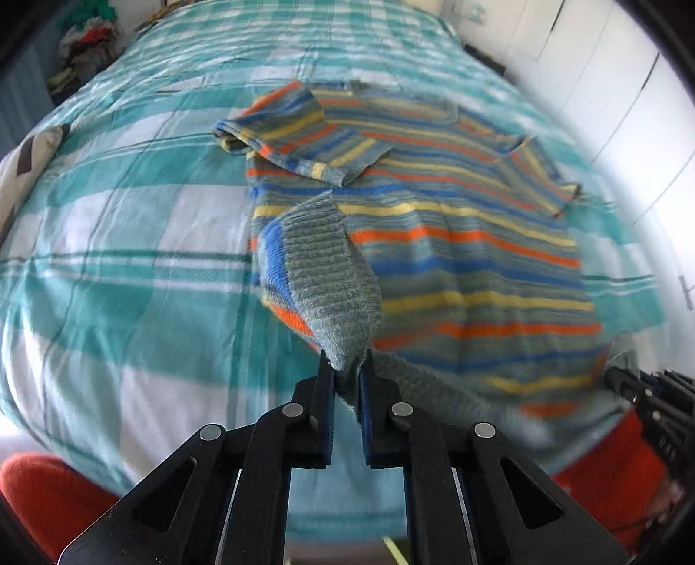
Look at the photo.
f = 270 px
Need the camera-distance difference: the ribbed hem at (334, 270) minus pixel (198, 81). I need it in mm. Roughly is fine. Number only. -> -199
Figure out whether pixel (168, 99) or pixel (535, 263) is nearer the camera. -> pixel (535, 263)
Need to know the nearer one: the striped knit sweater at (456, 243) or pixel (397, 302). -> pixel (397, 302)
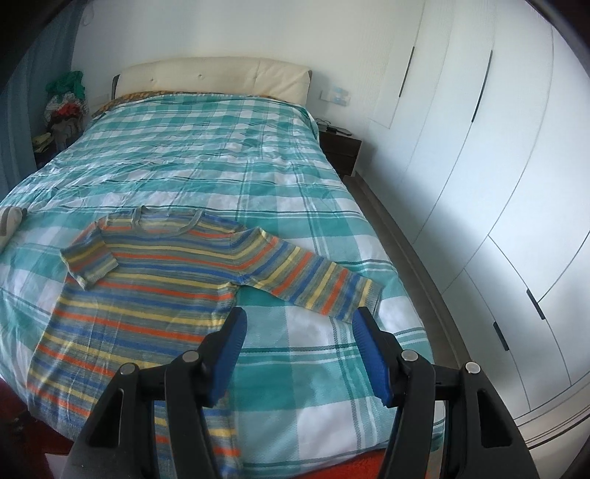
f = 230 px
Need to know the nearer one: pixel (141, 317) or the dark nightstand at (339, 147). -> pixel (141, 317)
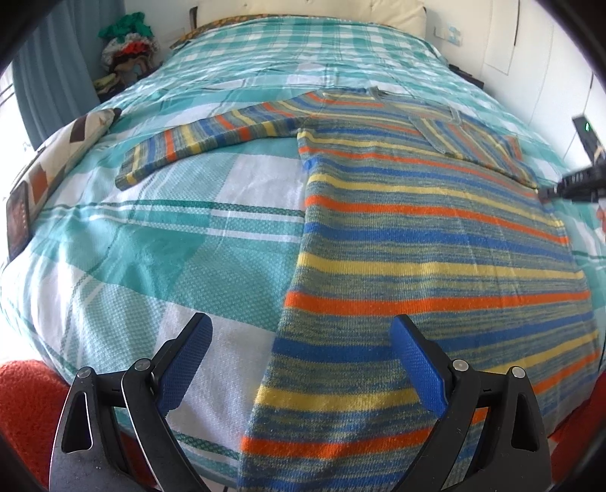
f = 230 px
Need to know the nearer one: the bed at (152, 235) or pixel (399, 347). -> pixel (399, 347)
